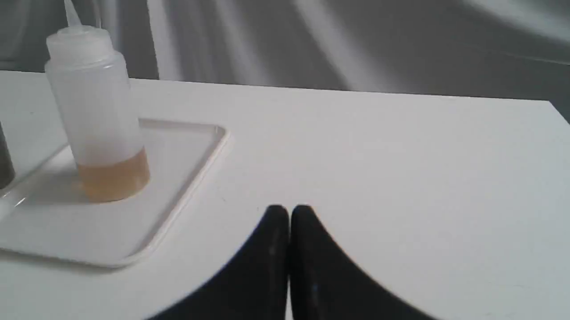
Depth of point (x=425, y=185) from the viewer? Report lengths in centimetres. Digits only.
47.5
Determine whether the tray at pixel (x=186, y=178) is located at a distance greater than 97 centimeters from the camera. True or false?
False.
Point (x=10, y=149) nearer to the lens than point (x=82, y=106)? True or false?
False.
